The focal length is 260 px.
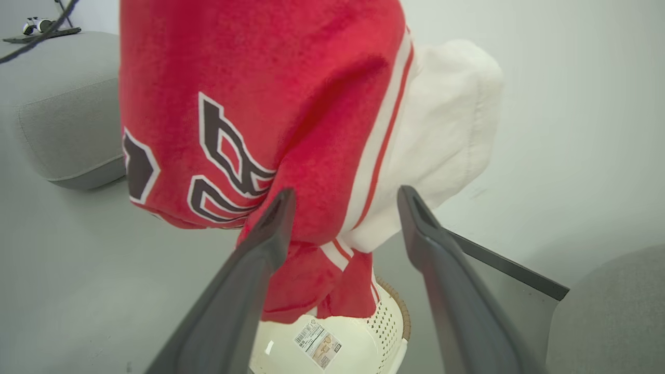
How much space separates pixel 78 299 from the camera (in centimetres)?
51.0

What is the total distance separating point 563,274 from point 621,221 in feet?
0.557

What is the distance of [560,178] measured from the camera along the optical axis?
0.442m

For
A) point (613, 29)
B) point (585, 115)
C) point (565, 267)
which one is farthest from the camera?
point (565, 267)

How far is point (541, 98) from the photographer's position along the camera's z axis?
0.406 meters

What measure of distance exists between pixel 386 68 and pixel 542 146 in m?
0.481

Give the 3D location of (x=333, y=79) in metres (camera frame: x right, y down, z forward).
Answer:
(0.000, -0.040, 0.096)

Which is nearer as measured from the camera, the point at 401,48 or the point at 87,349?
the point at 401,48

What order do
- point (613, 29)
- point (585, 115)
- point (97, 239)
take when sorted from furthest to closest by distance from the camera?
point (97, 239)
point (585, 115)
point (613, 29)

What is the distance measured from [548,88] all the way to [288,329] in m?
0.637

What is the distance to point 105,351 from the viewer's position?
44.8cm

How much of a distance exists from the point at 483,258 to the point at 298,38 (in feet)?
2.319

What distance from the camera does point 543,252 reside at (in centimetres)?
53.0

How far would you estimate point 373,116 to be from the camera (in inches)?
4.24

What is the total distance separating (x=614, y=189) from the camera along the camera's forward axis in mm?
398

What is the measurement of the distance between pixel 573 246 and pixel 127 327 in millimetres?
880

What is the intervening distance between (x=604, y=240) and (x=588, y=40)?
347 millimetres

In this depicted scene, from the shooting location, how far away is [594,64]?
345mm

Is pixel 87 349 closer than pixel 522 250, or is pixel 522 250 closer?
pixel 87 349

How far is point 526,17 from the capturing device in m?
0.369

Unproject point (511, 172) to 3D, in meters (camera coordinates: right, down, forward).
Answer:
(0.346, -0.024, 0.493)

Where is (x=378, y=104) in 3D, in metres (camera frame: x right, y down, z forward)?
(0.019, -0.033, 0.106)

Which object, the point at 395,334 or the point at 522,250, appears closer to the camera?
the point at 395,334
